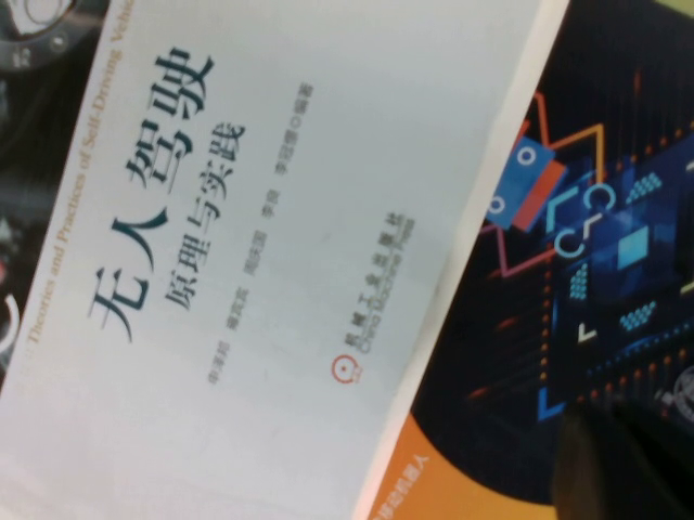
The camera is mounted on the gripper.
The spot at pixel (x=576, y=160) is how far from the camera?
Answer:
149mm
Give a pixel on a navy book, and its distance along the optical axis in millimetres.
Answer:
(x=586, y=272), 148mm
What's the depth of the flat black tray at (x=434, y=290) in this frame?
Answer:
I don't see the flat black tray anywhere in the frame.
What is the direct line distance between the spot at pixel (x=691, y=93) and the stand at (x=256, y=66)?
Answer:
The camera can't see the stand from here.
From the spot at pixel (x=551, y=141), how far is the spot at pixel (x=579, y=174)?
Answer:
10mm
